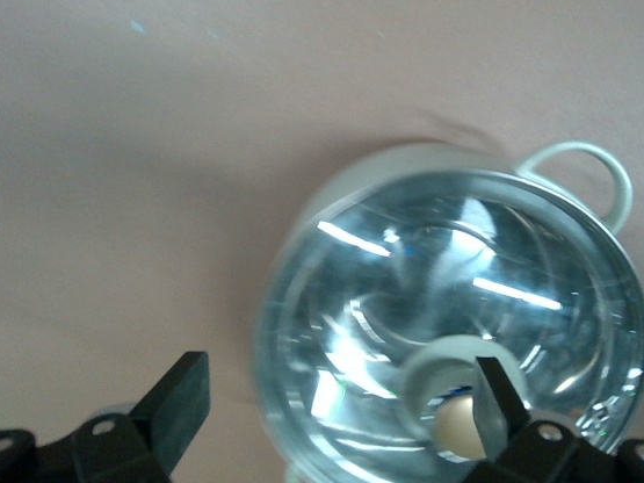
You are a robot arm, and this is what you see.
To aim at the lid at [478, 256], where should the TCP go, across and up or down?
=> Right by 95 mm / up by 9 mm.
how much further does the gripper need to advance to be level with the lid at [478, 256]
=> 191 mm.
